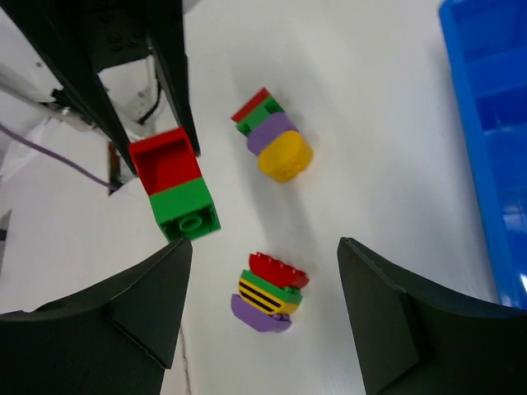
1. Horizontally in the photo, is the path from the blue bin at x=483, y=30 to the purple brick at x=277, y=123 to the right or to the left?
left
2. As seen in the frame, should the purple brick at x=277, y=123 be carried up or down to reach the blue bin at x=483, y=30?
up
